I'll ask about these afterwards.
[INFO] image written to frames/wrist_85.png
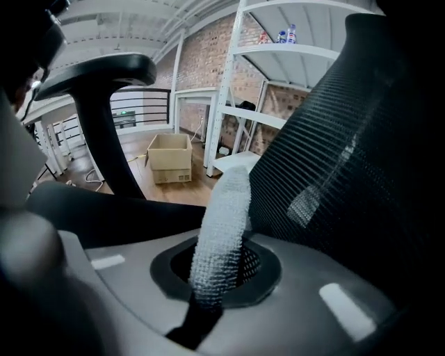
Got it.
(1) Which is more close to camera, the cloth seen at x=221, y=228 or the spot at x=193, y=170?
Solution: The cloth seen at x=221, y=228.
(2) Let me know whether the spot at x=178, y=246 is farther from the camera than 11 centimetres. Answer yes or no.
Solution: No.
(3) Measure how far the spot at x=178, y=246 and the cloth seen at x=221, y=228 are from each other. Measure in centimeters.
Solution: 3.3 centimetres.
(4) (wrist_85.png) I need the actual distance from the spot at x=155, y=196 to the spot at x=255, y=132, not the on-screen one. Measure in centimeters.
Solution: 121.8 centimetres.
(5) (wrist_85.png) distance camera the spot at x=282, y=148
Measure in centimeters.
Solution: 8.4 centimetres.
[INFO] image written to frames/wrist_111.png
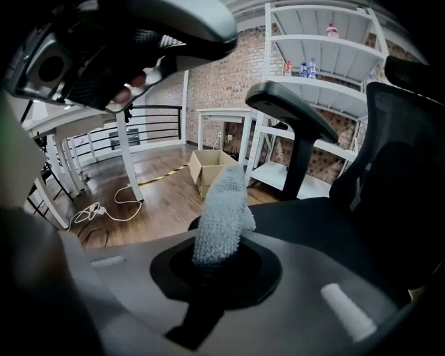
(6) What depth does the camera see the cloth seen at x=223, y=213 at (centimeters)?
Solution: 7.7 centimetres.
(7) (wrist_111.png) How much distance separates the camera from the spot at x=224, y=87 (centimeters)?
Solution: 153.7 centimetres.
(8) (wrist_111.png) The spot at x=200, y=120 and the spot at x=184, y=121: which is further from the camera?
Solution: The spot at x=184, y=121.
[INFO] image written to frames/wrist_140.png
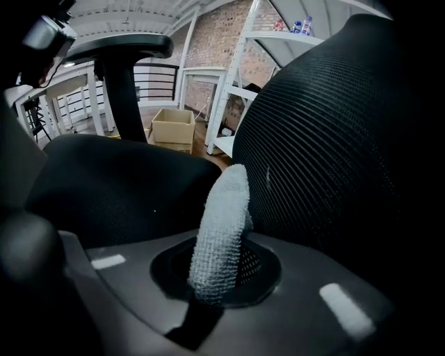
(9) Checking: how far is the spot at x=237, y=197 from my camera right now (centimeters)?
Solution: 8.5 centimetres.
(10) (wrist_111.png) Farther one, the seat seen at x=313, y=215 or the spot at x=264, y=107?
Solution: The seat seen at x=313, y=215.
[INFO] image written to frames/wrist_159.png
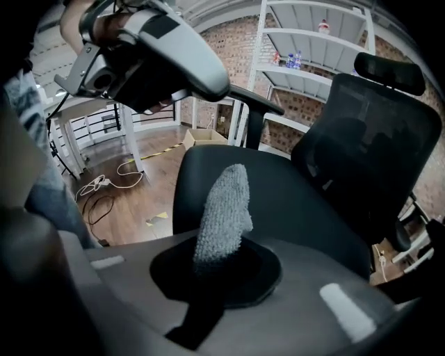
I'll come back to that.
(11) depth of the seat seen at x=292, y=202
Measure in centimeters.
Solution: 18.8 centimetres.
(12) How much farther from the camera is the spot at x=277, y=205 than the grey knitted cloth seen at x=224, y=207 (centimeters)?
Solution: 9.1 centimetres.
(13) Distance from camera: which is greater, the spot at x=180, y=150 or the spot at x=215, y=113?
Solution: The spot at x=215, y=113.
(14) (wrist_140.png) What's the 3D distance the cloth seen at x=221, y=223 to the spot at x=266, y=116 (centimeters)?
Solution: 11.4 centimetres.
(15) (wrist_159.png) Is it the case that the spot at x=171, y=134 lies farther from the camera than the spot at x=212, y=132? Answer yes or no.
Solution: Yes.
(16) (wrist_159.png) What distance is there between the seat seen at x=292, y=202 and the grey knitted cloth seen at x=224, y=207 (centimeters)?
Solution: 18.3 centimetres.
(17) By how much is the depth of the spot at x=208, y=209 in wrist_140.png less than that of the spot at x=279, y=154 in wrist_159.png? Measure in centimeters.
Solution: 116.5 centimetres.
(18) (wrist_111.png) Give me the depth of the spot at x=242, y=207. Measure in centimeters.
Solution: 8.1 centimetres.
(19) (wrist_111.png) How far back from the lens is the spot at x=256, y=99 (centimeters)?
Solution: 11.5 centimetres.
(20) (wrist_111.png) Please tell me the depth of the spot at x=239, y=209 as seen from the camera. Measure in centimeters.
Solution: 7.9 centimetres.
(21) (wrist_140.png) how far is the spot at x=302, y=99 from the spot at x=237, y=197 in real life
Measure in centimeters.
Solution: 9.8 centimetres.
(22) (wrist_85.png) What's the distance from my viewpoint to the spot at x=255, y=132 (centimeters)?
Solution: 117.6 centimetres.
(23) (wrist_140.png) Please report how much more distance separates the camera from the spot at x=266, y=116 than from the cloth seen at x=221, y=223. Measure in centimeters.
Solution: 2.6 centimetres.
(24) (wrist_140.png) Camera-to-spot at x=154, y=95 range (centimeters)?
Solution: 193.8 centimetres.
